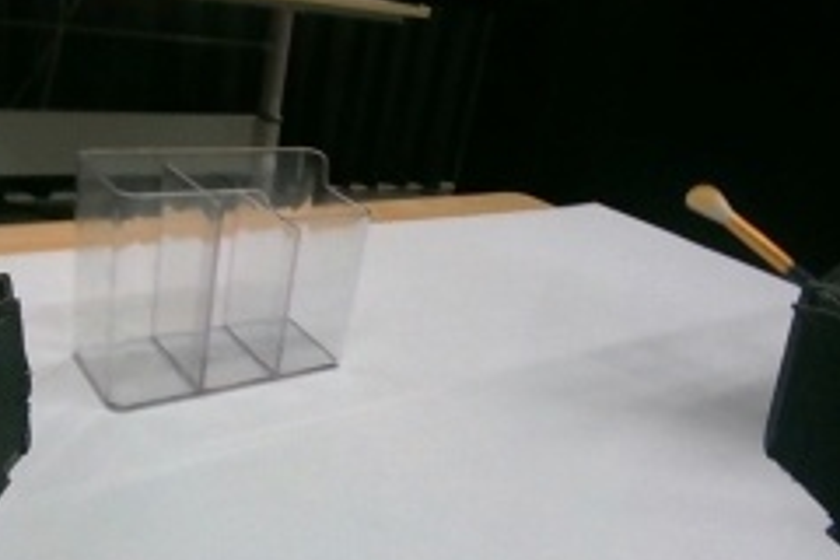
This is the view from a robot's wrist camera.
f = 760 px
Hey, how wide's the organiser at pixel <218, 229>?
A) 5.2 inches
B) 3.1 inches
A)
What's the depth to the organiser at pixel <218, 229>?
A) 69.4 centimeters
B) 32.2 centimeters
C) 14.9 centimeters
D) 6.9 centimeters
B)
